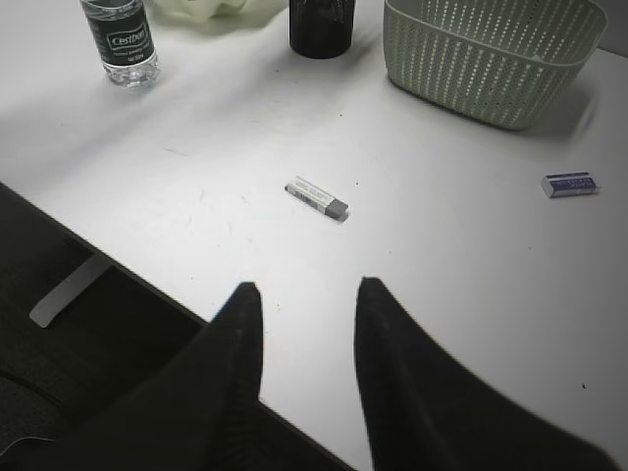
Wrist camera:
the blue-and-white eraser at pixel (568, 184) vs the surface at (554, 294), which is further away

The blue-and-white eraser at pixel (568, 184).

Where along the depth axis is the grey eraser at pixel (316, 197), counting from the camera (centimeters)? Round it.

43 cm.

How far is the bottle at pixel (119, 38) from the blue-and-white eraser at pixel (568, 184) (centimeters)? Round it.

46 cm.

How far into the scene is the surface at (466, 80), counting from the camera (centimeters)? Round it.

48 cm.

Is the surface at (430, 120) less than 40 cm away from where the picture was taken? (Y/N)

N.

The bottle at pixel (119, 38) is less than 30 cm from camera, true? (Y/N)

N.

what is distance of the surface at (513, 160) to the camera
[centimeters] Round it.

48 cm.

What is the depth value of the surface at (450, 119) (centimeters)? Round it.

51 cm.

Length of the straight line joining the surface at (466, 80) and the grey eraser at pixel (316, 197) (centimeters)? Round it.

19 cm.

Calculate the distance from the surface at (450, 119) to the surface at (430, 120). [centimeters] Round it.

2 cm.

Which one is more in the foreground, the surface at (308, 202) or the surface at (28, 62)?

The surface at (308, 202).

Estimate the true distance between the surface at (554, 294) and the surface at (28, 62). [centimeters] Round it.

60 cm.

